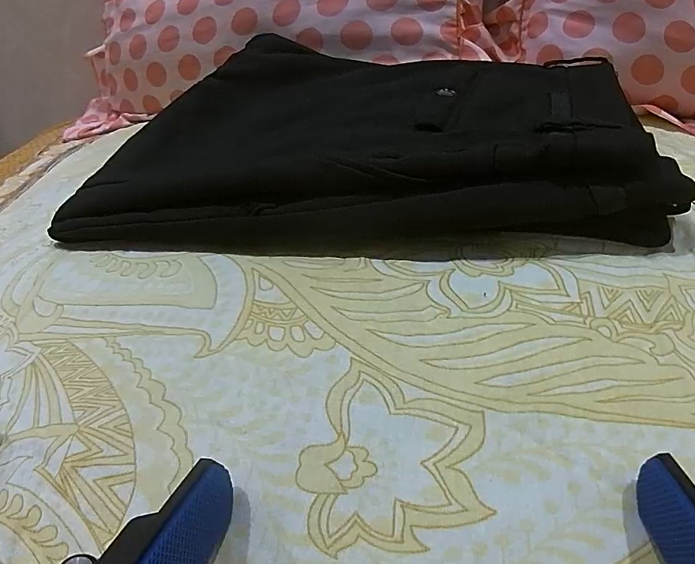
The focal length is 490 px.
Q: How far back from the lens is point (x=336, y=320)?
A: 6.6 inches
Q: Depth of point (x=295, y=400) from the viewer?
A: 5.4 inches
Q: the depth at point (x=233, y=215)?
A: 8.1 inches
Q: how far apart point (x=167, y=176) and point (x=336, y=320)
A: 4.8 inches
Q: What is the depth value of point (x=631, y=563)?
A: 3.2 inches
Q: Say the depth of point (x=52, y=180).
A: 14.0 inches
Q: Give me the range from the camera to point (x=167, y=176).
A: 8.9 inches
